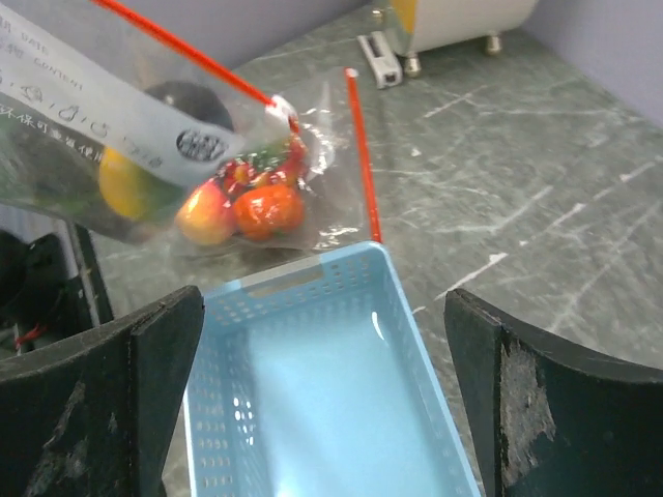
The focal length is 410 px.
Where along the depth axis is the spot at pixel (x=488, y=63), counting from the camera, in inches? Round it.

24 inches

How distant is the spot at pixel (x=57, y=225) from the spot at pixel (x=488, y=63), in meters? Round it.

0.66 meters

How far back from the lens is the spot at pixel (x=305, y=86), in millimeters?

560 millimeters

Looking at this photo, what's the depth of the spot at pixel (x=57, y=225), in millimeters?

562 millimeters

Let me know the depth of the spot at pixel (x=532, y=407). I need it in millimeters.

86 millimeters

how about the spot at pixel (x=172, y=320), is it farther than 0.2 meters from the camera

no

